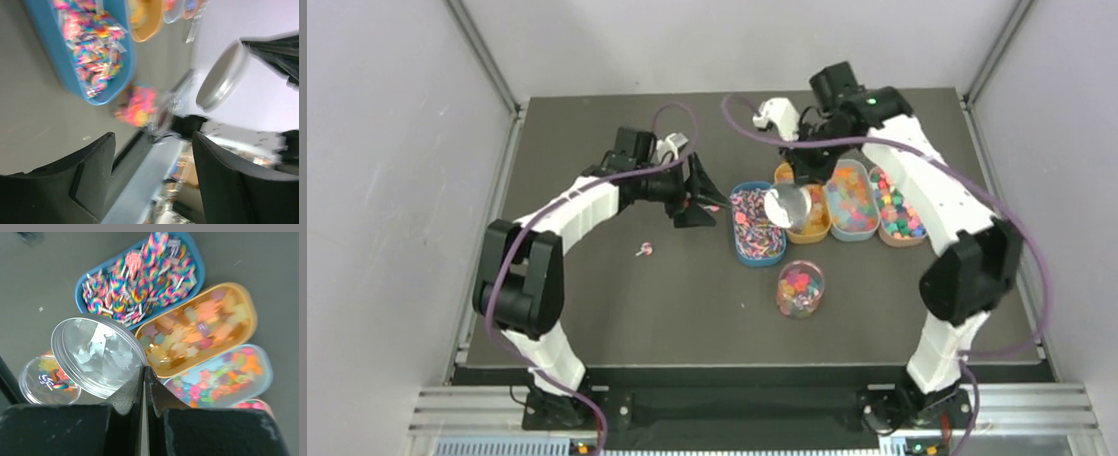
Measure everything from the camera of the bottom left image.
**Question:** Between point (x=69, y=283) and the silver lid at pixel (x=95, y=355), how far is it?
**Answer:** 19.9 cm.

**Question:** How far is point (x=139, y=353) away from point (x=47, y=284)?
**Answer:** 25.6 cm.

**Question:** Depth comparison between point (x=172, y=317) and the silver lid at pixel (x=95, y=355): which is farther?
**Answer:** Point (x=172, y=317).

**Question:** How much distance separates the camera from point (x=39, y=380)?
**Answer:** 28.8 cm.

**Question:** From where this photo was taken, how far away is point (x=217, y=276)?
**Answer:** 30.2 cm.

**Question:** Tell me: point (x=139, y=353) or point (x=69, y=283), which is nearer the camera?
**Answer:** Point (x=139, y=353).

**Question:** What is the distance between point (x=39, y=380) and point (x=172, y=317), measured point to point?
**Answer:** 23.8 cm.

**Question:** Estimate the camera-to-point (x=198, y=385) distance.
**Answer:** 35.2 cm.

